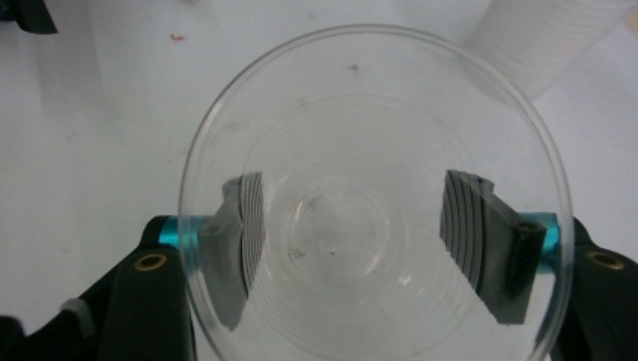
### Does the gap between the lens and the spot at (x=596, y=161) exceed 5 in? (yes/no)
Yes

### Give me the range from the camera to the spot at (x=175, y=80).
23.4 cm

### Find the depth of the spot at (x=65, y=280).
17.7 cm

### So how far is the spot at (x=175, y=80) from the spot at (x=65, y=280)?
14.3 cm

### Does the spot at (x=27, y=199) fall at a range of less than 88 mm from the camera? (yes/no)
No

